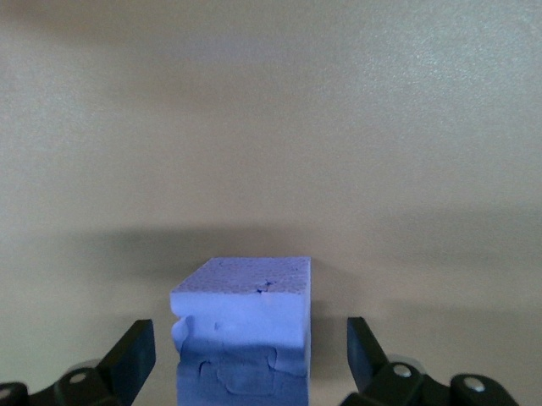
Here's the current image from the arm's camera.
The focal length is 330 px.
- Check whether the purple block at 242,326 sits less than 0.7 in away from the jaw tips.
(A) No (B) Yes
- A
